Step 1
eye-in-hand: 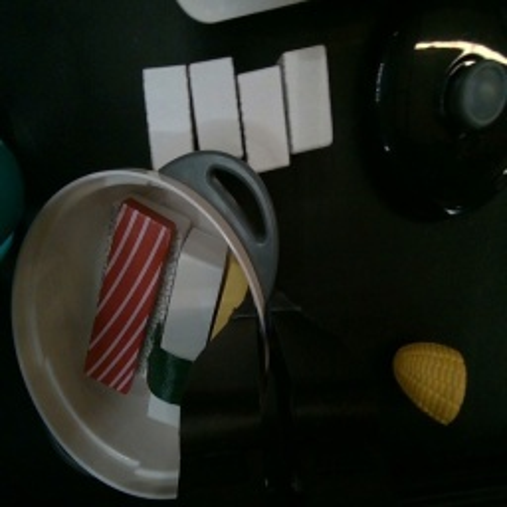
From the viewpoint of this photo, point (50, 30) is 17.4 cm away.
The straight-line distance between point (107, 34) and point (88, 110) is 3.4 cm.
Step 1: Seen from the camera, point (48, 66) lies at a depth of 17.8 cm.
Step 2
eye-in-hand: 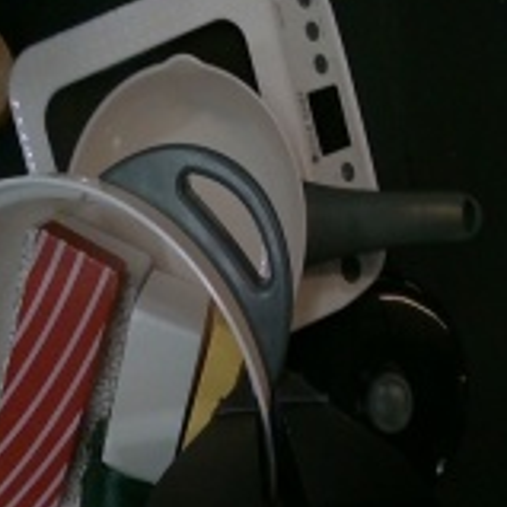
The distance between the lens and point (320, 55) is 29.4 cm.
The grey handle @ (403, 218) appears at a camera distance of 25.4 cm.
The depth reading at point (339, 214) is 25.3 cm.
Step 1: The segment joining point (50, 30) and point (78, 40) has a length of 1.5 cm.
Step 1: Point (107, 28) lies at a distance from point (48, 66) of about 3.9 cm.
